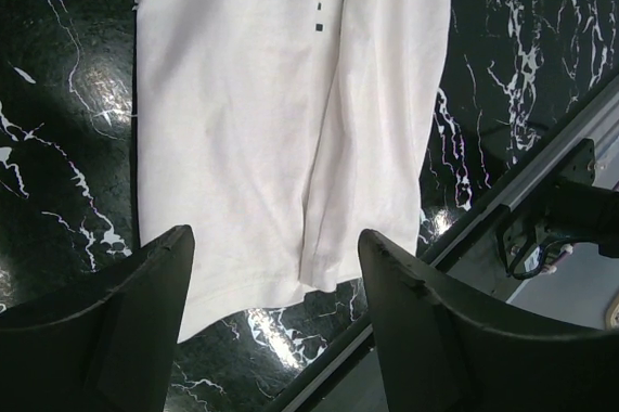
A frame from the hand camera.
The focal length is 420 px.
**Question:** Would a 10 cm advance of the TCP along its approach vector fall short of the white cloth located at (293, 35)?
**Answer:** Yep

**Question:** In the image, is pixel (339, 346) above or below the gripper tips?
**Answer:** Below

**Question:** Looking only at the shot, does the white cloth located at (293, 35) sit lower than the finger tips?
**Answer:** Nope

